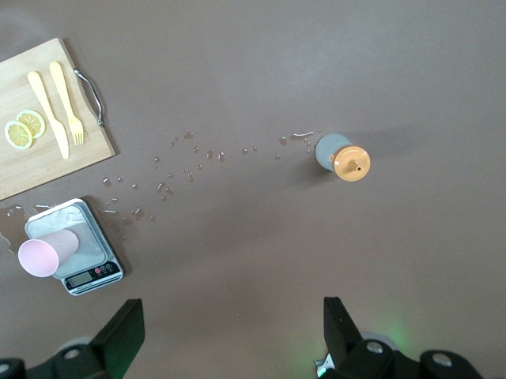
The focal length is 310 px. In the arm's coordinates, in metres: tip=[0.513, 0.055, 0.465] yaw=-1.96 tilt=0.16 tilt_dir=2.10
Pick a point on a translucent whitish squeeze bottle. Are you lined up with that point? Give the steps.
Translucent whitish squeeze bottle: pixel (337, 154)
Where the gripper would land: (269, 164)
Gap right in the picture ≈ 0.108 m
Gap up in the picture ≈ 0.041 m
Picture right, in the arm's axes = (cos(yaw), sin(yaw)) = (cos(-1.96), sin(-1.96)) = (-0.379, -0.925)
Picture up, in the arm's axes = (-sin(yaw), cos(yaw)) = (0.925, -0.379)
Move = gap right × picture right + gap up × picture up = 0.108 × (-0.379, -0.925) + 0.041 × (0.925, -0.379) = (-0.003, -0.115) m
Target = tip + move = (0.513, 0.055) + (-0.003, -0.115) = (0.510, -0.060) m
Distance to move = √((-0.003)² + (-0.115)²) = 0.115 m
Lined up (within 0.02 m)? 0.115 ≥ 0.02, so no
